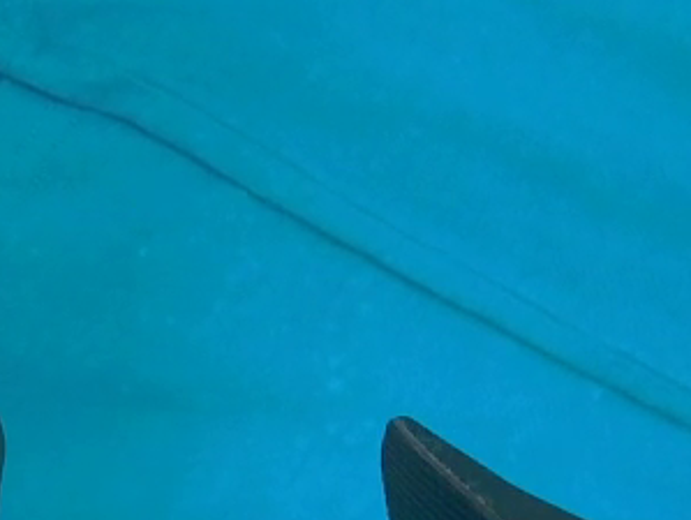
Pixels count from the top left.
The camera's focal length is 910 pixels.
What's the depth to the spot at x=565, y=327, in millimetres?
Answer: 253
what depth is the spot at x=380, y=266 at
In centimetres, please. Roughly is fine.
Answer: 24
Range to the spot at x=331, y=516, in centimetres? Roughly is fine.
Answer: 24
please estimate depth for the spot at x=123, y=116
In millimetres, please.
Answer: 227
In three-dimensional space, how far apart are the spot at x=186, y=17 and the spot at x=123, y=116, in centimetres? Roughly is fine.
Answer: 3
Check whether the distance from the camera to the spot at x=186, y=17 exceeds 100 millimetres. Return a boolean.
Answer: True
